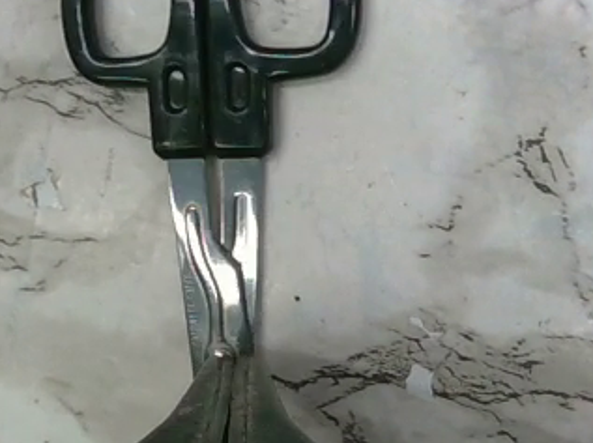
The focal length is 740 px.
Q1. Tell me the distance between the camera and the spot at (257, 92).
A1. 149 millimeters

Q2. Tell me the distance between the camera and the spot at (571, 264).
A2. 146 millimeters

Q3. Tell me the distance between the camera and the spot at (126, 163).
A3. 162 millimeters

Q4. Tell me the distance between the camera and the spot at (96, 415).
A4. 173 millimeters

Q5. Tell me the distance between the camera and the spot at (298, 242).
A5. 156 millimeters

